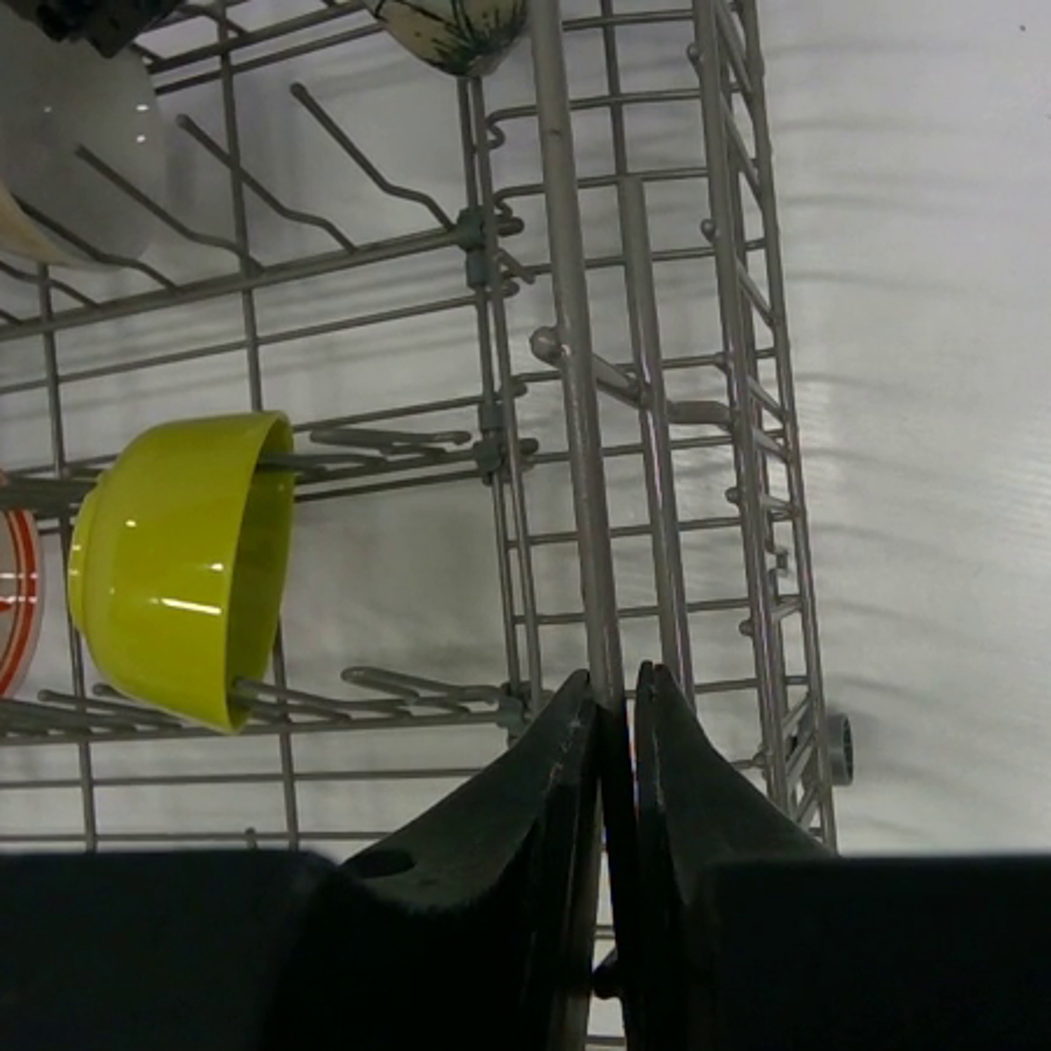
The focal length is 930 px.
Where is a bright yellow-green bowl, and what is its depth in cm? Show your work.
Position in the image: (178, 558)
Opposite edges: (154, 704), (201, 419)
Apparent size = √((201 − 154)² + (704 − 419)²) = 289 px
Physical size ≈ 9.3 cm
Distance from the camera = focal length × physical size ÷ apparent size = 930 × 9.3 ÷ 289 = 29.9 cm
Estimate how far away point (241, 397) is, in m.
0.404
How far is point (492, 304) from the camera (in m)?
0.362
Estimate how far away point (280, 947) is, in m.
0.032
